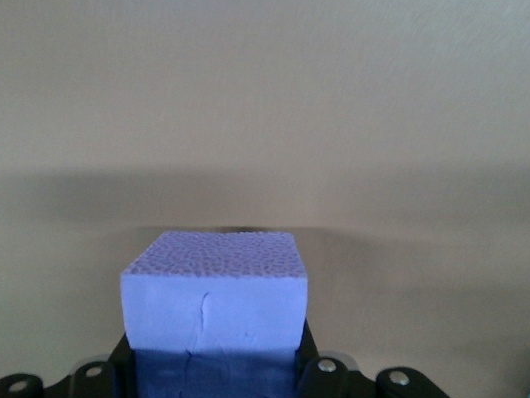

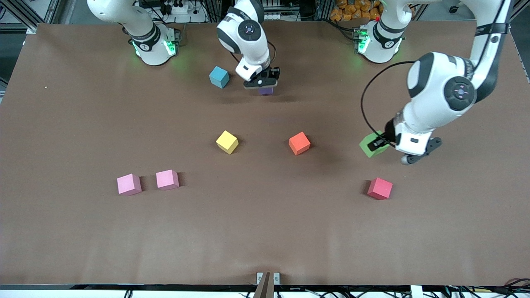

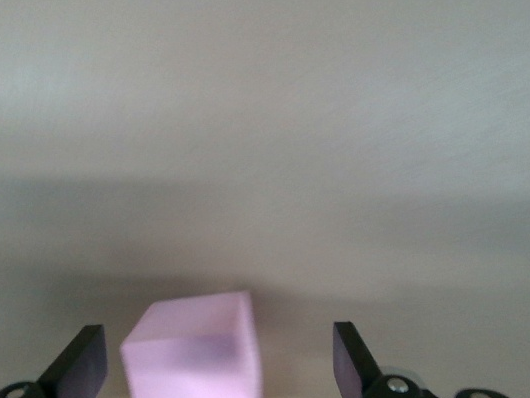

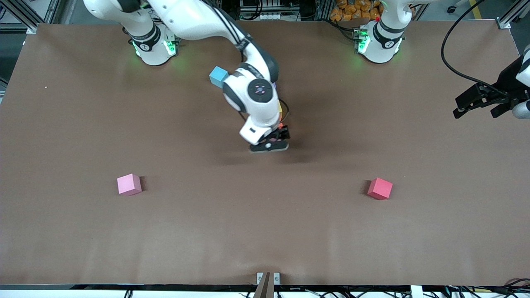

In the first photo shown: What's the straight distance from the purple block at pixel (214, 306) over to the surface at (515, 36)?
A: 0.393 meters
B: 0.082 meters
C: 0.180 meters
C
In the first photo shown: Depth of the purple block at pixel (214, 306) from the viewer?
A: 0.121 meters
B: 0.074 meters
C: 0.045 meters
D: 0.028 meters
A
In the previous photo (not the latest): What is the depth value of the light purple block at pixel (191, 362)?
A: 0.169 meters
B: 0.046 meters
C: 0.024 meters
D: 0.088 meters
A
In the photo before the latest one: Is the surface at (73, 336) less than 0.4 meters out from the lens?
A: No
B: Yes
B
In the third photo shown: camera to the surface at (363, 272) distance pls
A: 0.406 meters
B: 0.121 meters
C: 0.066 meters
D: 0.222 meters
D
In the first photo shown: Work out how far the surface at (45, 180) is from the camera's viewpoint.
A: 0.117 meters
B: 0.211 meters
B
